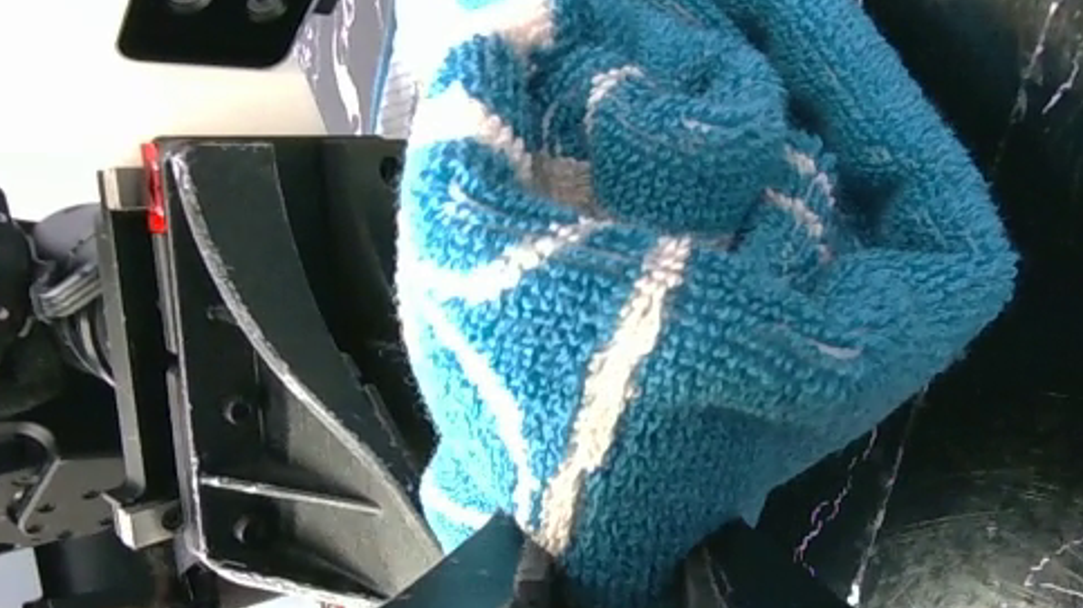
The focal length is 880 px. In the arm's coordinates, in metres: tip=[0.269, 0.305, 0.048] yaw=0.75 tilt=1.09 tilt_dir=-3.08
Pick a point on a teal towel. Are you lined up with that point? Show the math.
Teal towel: pixel (698, 238)
Spot straight below the gripper: (783, 428)
Error right in the image ≈ 0.032 m, ignoring height (the point only appears left of the landing spot because of the viewpoint)
Error up in the image ≈ 0.044 m
Image right, in the arm's axes = (cos(yaw), sin(yaw)) = (cos(0.75), sin(0.75)) = (0.732, 0.682)
Image up, in the arm's axes = (-sin(yaw), cos(yaw)) = (-0.682, 0.732)
Move = error right · image right + error up · image up = 0.032 · (0.732, 0.682) + 0.044 · (-0.682, 0.732) = (-0.007, 0.054) m
New position = tip + move = (0.269, 0.305) + (-0.007, 0.054) = (0.262, 0.359) m
Distance to move = √((-0.007)² + 0.054²) = 0.054 m
Lined up (within 0.02 m)? 0.054 ≥ 0.02, so no
